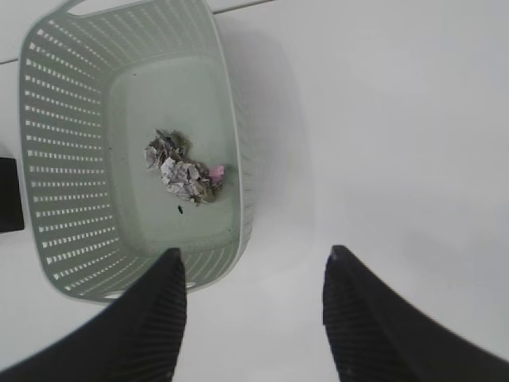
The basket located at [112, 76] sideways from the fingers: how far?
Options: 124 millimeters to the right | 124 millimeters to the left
124 millimeters to the left
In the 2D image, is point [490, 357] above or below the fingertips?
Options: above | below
below
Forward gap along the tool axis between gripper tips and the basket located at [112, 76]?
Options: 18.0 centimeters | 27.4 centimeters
27.4 centimeters
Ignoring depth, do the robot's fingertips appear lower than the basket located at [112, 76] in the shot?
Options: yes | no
yes
